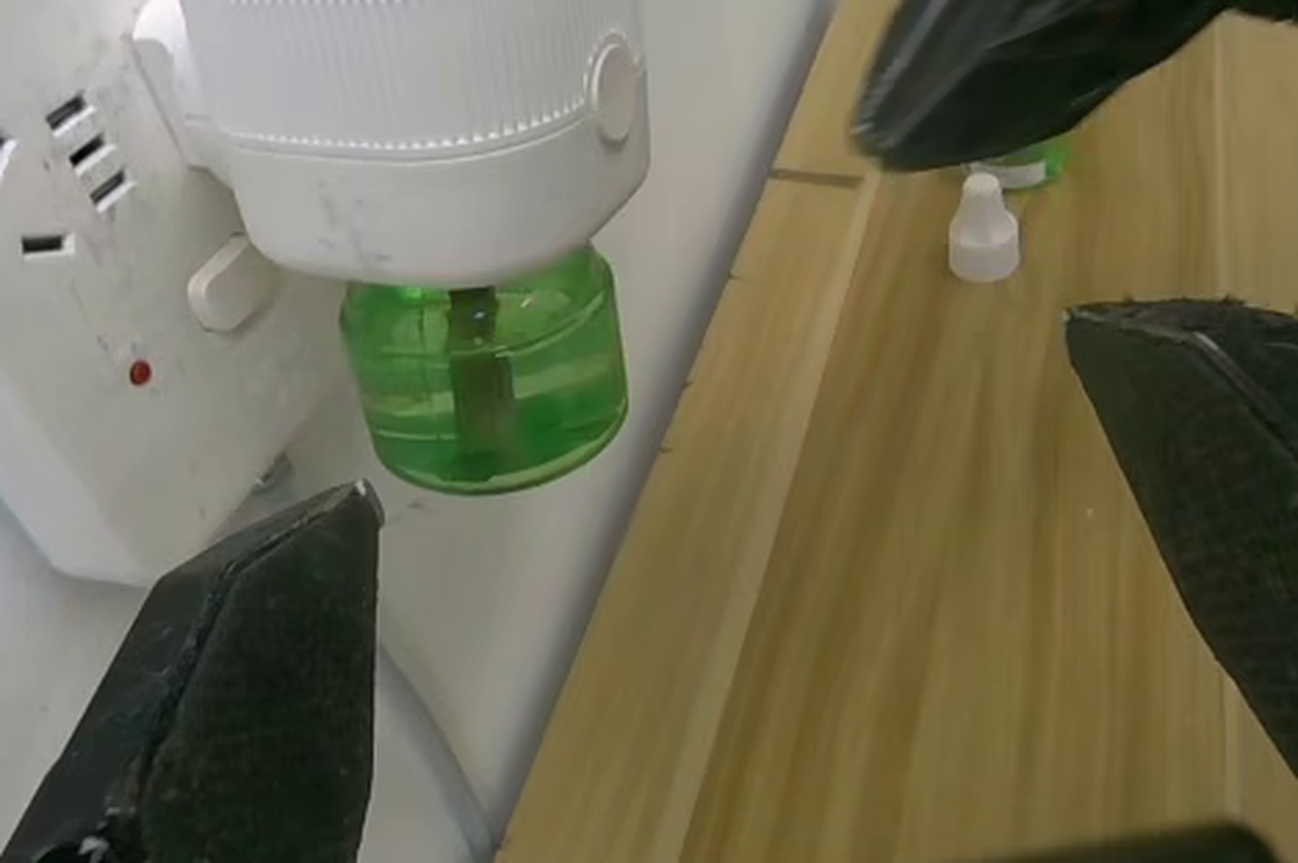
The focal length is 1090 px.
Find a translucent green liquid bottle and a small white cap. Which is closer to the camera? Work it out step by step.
Translucent green liquid bottle: at (496, 388), depth ~ 15.1 cm
Small white cap: at (981, 236), depth ~ 36.2 cm
Depths: 15.1 < 36.2
Closer: translucent green liquid bottle
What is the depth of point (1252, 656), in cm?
8.1
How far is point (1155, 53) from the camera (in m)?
0.130
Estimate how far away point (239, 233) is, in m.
0.166
